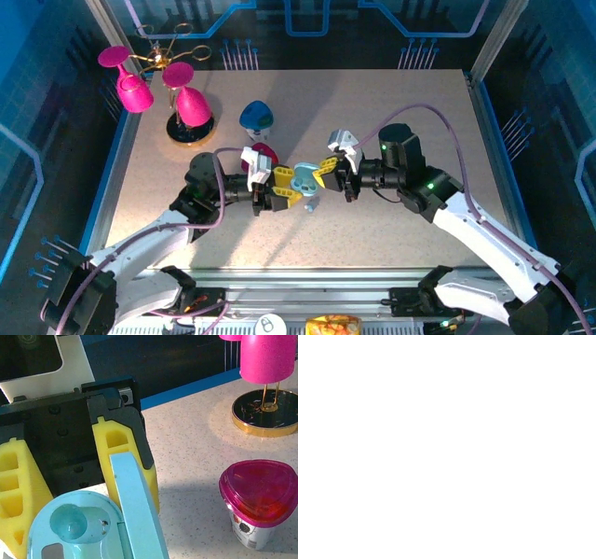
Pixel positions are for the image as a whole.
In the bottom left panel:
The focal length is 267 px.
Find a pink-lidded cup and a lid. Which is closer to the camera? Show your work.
Pink-lidded cup: pixel (260, 498), depth ≈ 31.4 cm
Lid: pixel (144, 529), depth ≈ 7.5 cm
Compare the depths: 7.5 < 31.4
Answer: lid
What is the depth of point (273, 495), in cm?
31.4
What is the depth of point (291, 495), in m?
0.31
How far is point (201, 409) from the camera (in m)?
0.65
